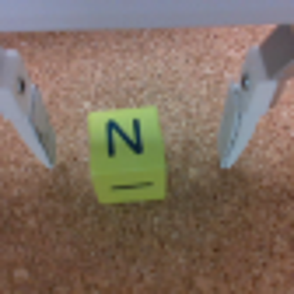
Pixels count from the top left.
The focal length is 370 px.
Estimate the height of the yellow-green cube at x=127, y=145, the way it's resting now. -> 3.4 cm
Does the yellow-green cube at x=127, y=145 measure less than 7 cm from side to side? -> yes
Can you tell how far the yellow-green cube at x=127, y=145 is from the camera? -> 16.9 cm
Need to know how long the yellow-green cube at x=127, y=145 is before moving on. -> 4.5 cm
